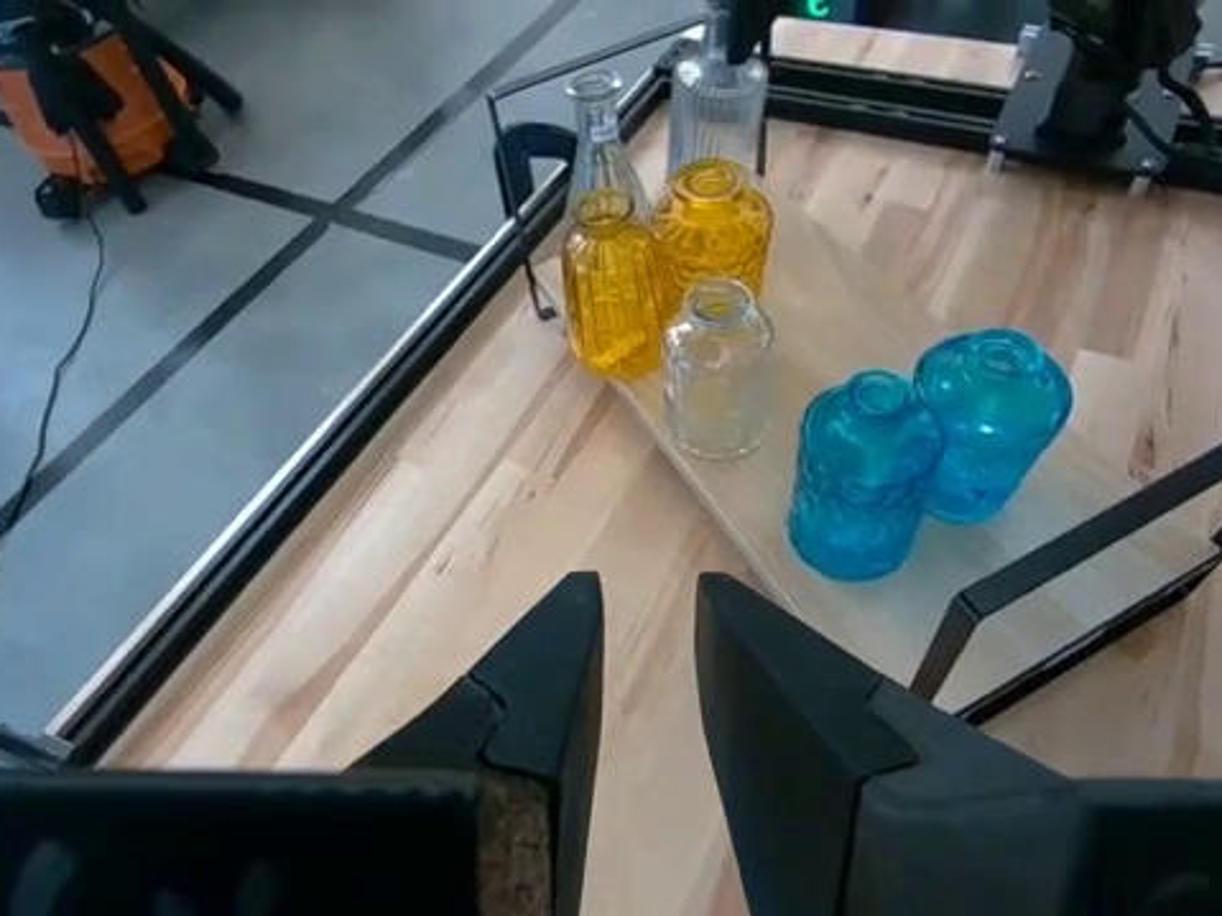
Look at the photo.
Suppose a caption reads 'the amber vase at column 618, row 304 appears on the right side of the blue vase at column 868, row 445'. Is the caption in error?
1: no
2: yes
2: yes

If a card slides sideways across the lens and the amber vase at column 618, row 304 is still visible after the blue vase at column 868, row 445 is hidden, which side did the card come from, right or left?
1: right
2: left
1: right

